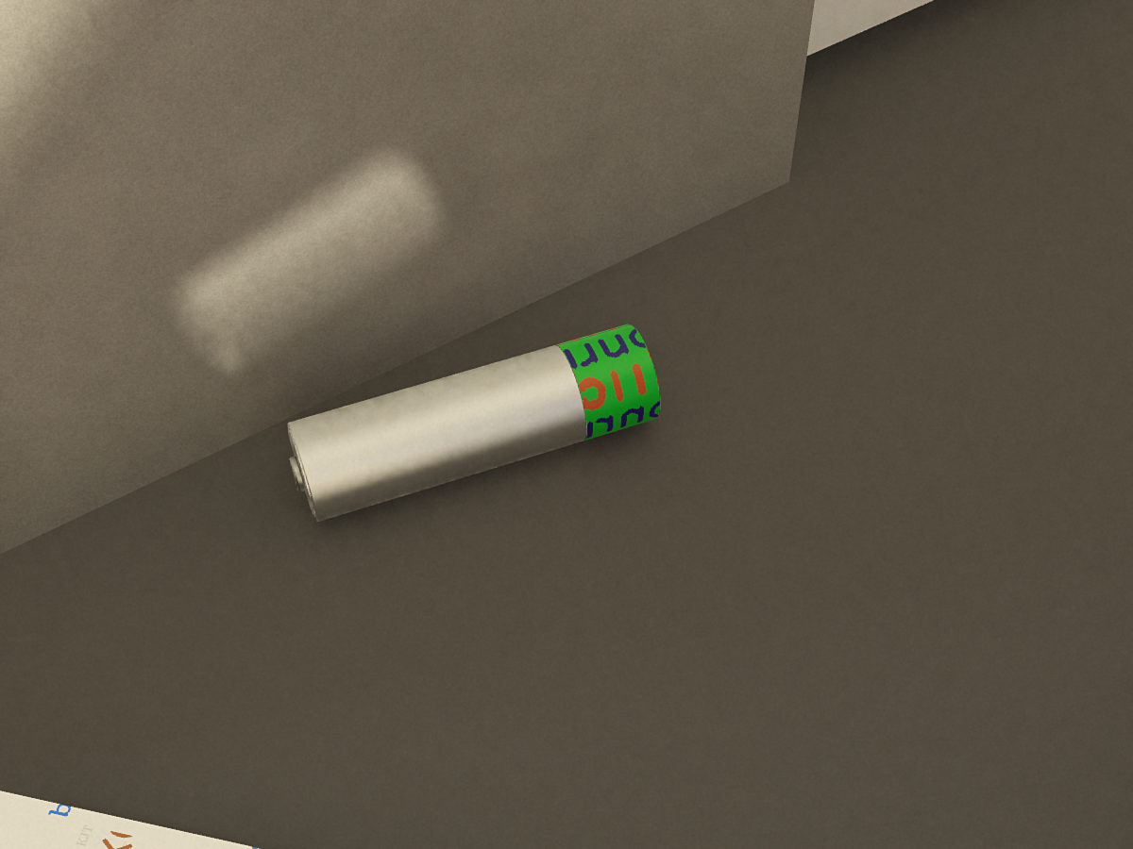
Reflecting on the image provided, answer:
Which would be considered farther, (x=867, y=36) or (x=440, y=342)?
(x=867, y=36)

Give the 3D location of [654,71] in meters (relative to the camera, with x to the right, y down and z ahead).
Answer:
(0.016, -0.064, 0.283)

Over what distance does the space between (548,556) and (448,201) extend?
0.214 ft

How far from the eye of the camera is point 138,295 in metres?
0.25

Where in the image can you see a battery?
(473, 421)

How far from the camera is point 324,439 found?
0.877 feet

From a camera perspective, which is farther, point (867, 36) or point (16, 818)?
point (867, 36)

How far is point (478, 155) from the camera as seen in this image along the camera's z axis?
272 millimetres

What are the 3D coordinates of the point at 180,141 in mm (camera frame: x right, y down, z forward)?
(-58, -43, 234)

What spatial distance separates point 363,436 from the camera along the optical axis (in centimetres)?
26.8

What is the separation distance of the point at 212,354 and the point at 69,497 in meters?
0.04

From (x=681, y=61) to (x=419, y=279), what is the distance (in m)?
0.06

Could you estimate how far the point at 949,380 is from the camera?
0.30 meters

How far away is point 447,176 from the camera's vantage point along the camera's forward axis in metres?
0.27

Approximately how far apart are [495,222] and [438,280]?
1.5 cm

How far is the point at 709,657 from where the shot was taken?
0.26m

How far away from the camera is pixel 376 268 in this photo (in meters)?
0.28

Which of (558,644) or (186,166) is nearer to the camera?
(186,166)
